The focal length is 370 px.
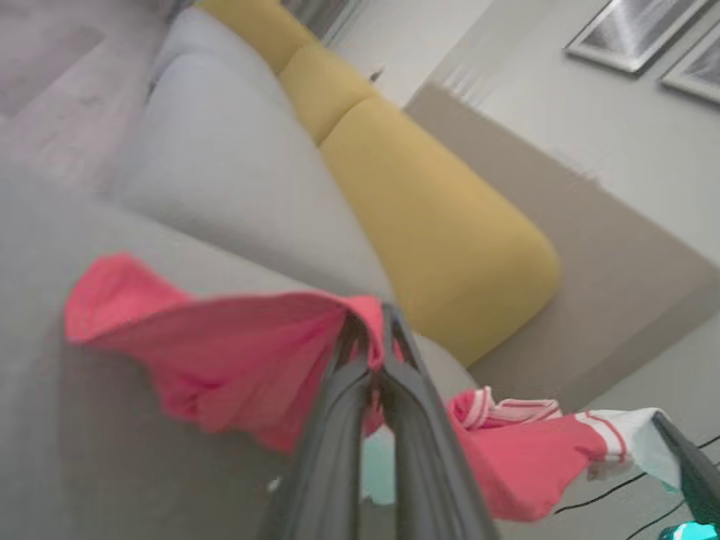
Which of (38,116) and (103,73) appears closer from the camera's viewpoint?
(38,116)

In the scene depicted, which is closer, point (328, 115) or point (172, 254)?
point (172, 254)

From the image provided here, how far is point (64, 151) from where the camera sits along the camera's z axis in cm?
109.5

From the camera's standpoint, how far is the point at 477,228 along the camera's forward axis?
0.86 metres

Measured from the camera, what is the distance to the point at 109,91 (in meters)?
1.66

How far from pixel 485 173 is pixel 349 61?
1.69 metres

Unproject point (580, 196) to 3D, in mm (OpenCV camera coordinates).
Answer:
(607, -204, 991)

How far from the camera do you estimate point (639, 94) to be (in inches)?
46.85

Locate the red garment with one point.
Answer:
(230,352)

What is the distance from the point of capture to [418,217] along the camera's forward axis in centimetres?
100.3

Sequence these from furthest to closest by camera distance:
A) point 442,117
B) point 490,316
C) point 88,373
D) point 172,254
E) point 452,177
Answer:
point 442,117 → point 452,177 → point 490,316 → point 172,254 → point 88,373

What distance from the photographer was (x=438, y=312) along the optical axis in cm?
87.5

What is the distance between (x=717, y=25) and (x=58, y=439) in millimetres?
1799

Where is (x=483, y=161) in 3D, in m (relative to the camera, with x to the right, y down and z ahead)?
(0.434, -0.380, 1.287)

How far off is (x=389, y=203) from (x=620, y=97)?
0.91m

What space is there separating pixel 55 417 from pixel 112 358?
4.9 centimetres

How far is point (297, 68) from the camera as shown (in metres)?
2.32

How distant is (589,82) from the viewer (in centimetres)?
134.2
